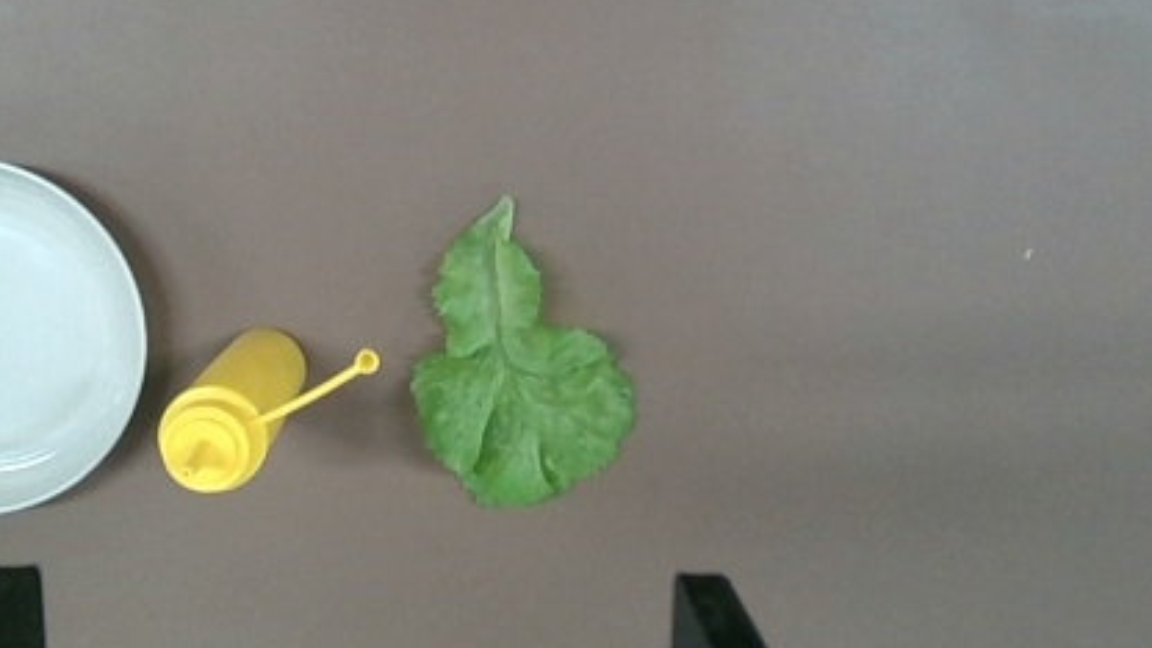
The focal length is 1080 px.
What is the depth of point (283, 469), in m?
0.613
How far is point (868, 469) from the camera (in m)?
0.612
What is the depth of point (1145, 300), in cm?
60.3
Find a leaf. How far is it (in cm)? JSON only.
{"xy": [527, 400], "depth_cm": 59.5}
